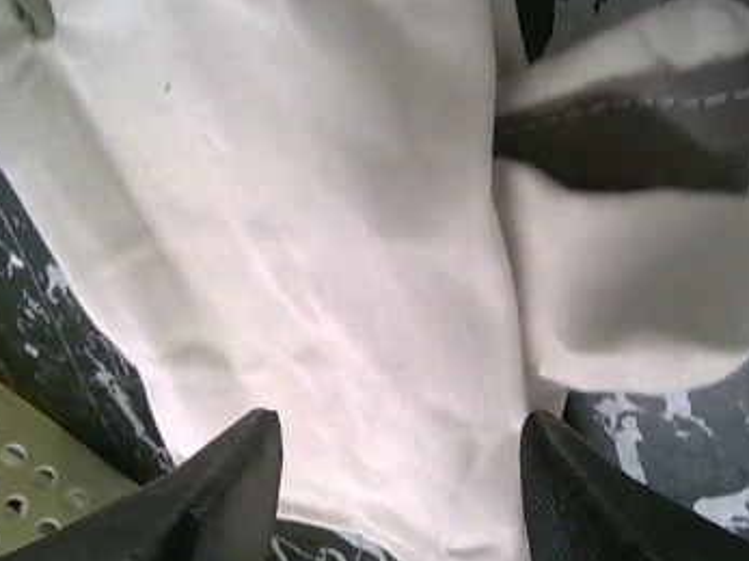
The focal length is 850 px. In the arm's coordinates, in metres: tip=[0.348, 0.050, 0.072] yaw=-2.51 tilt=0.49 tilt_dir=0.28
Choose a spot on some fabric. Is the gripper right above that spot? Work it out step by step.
Fabric: pixel (238, 134)
Spot straight below the gripper: (454, 350)
Gap right in the picture: about -0.056 m
Gap up in the picture: about 0.027 m
Picture right, in the arm's axes = (cos(yaw), sin(yaw)) = (cos(-2.51), sin(-2.51)) = (-0.807, -0.590)
Picture up, in the arm's axes = (-sin(yaw), cos(yaw)) = (0.590, -0.807)
Move = gap right * picture right + gap up * picture up = -0.056 * (-0.807, -0.590) + 0.027 * (0.590, -0.807) = (0.061, 0.011) m
Goal = tip + move = (0.348, 0.050) + (0.061, 0.011) = (0.409, 0.061) m
Distance to move = sqrt(0.061^2 + 0.011^2) = 0.062 m
Lined up (within 0.02 m)? 0.062 >= 0.02, so no
